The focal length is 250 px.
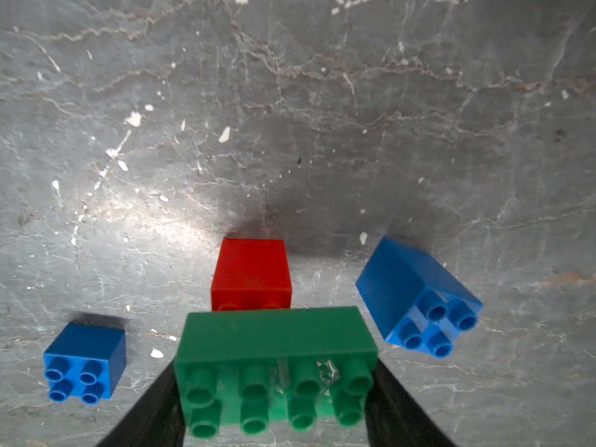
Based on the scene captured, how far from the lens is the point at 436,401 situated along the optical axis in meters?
0.21

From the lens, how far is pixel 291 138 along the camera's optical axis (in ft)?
0.37

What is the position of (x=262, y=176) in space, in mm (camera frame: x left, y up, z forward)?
(17, 21, 117)

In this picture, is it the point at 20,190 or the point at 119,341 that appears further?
the point at 119,341

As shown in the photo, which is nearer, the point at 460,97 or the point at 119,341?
the point at 460,97

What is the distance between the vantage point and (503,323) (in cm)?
18.1

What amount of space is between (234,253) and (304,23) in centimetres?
9.2

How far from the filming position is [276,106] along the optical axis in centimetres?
10.6

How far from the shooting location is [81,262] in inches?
4.77

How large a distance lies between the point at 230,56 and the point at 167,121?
36 millimetres

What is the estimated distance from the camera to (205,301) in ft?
0.46

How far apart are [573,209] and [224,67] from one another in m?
0.19

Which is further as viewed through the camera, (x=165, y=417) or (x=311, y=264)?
(x=311, y=264)

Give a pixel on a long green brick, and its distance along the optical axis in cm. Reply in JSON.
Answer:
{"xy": [274, 339], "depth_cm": 7.7}

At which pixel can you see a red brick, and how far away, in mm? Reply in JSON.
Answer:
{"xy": [250, 267], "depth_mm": 109}

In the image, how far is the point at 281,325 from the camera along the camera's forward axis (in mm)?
82

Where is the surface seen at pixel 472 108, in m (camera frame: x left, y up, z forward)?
(-0.077, 0.048, 0.118)

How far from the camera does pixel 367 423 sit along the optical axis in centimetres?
8.9

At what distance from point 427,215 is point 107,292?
0.583ft
